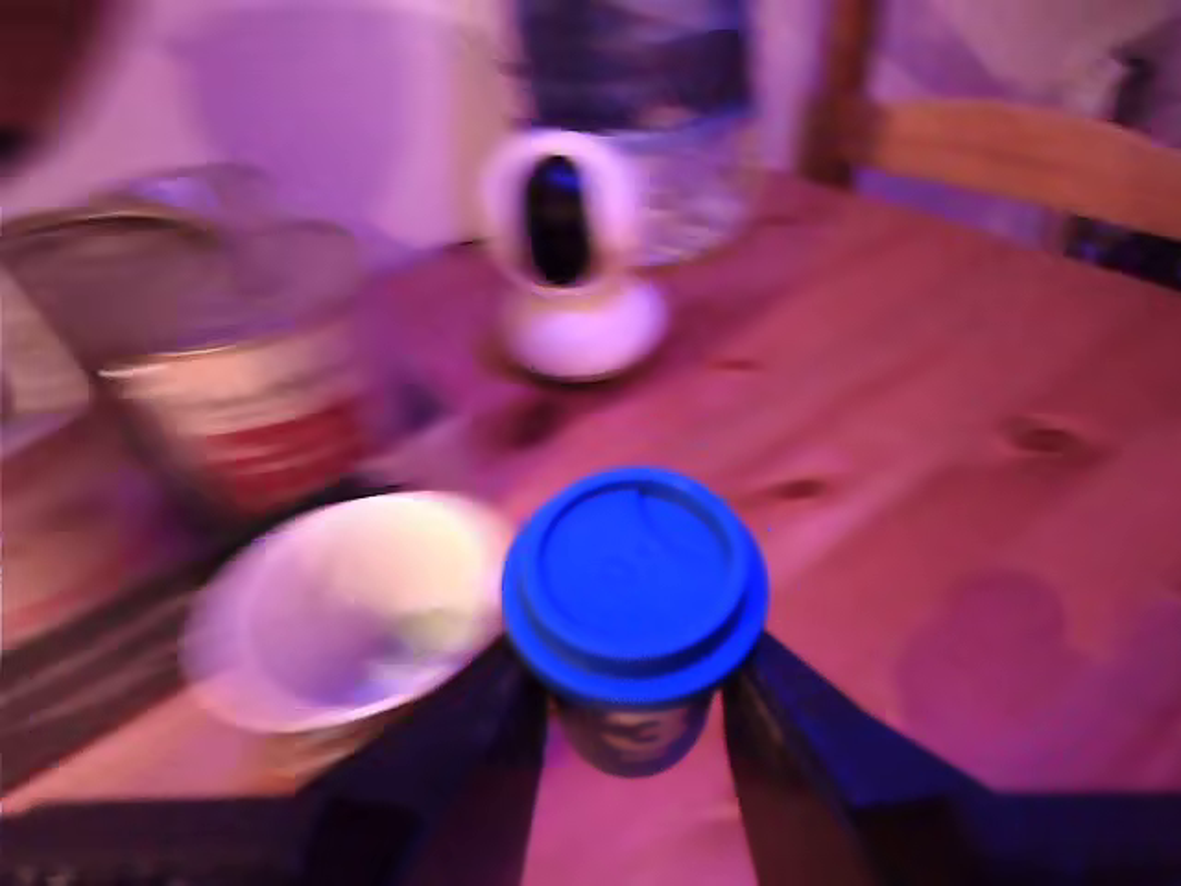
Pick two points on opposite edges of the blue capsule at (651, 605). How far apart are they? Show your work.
Real size ≈ 3.2 cm
Edges: (538, 677), (754, 541)
Size in pixels = √((754 - 538)² + (677 - 541)²) = 255 px
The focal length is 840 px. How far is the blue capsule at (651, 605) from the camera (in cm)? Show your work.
Distance = focal length · real size / size in pixels = 840 · 3.2 / 255 = 10.5 cm
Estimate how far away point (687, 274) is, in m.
0.498
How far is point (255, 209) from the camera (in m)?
0.358
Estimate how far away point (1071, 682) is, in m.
0.268
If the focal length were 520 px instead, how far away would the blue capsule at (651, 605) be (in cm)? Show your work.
Distance = focal length · real size / size in pixels = 520 · 3.2 / 255 = 6.5 cm
